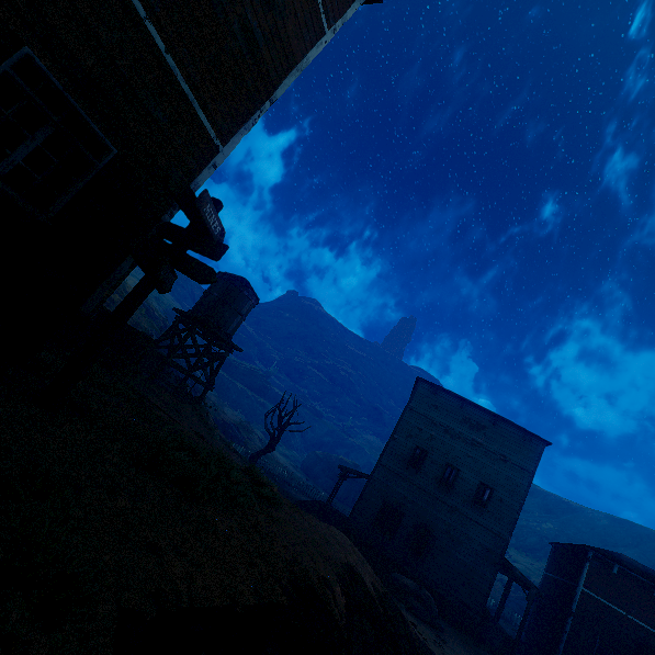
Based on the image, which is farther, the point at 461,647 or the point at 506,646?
the point at 506,646

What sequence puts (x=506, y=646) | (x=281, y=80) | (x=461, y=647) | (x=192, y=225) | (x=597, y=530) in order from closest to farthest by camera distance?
(x=192, y=225) → (x=281, y=80) → (x=461, y=647) → (x=506, y=646) → (x=597, y=530)

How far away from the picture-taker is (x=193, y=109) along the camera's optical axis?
618 centimetres

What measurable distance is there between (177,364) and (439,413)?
15.9 meters

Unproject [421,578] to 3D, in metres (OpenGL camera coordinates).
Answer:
(5.08, -13.67, -18.81)

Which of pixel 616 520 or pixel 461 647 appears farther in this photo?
pixel 616 520

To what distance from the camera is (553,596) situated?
71.6 feet

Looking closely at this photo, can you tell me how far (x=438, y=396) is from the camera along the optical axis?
2291cm

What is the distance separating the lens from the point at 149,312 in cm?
3694

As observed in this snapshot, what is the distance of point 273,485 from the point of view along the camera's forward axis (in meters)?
7.70

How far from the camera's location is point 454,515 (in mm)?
19969

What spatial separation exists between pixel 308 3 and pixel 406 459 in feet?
69.4

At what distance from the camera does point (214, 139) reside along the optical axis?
263 inches

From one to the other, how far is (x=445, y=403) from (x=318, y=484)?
31015 millimetres

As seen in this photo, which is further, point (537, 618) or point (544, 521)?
point (544, 521)

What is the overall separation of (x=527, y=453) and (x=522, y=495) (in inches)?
93.1

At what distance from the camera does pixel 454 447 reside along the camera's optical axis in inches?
846

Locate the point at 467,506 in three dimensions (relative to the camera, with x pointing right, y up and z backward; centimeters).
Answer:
(803, -1033, -2007)

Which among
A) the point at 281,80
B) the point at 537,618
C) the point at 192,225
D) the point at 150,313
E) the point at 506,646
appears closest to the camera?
the point at 192,225

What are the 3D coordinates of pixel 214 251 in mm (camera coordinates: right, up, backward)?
(-1525, 1003, -4712)

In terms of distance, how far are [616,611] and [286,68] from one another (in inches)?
1097

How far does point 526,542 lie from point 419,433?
4830 centimetres

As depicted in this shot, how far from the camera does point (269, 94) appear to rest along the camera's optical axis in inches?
291
